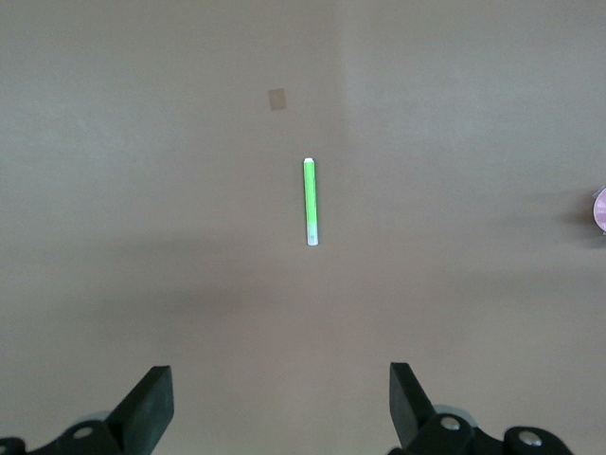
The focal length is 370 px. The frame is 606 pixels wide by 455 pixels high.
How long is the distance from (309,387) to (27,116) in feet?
2.01

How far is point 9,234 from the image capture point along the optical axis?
0.58 metres

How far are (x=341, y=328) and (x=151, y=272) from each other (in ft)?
1.05

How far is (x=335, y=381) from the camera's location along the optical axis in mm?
615

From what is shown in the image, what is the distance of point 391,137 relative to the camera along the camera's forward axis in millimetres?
550

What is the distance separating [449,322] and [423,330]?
0.04 metres

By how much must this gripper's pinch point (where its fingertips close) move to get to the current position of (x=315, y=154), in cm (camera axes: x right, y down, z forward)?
(2.5, -17.9, 39.1)

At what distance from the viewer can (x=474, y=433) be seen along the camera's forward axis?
100 millimetres

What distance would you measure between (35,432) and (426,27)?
36.09 inches

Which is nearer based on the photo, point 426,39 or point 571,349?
point 426,39

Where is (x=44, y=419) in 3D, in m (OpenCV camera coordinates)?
(-0.451, 0.324, 0.629)

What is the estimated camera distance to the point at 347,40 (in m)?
0.53

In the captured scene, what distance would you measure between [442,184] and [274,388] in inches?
16.97

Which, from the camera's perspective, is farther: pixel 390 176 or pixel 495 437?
pixel 495 437

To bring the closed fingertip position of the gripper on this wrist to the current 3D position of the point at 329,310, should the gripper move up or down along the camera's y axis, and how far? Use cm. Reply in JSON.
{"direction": "down", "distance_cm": 6.5}

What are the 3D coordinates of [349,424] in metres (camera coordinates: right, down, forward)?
(0.076, 0.331, 0.628)

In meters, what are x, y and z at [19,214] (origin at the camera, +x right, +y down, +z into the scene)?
(-0.451, -0.027, 0.572)

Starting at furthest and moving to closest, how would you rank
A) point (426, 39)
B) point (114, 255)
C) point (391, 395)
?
point (114, 255) → point (426, 39) → point (391, 395)

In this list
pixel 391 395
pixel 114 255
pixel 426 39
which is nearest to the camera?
pixel 391 395

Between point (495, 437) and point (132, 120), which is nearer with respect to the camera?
point (132, 120)

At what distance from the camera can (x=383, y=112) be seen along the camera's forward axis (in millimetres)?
545

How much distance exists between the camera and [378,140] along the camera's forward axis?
551 mm

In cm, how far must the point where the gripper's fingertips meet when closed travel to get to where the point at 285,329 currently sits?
44.8

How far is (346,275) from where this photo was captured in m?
0.58

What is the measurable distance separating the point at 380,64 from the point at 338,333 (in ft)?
1.37

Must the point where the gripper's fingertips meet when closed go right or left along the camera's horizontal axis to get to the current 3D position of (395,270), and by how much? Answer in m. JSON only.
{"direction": "right", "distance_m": 0.152}

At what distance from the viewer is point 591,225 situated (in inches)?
22.45
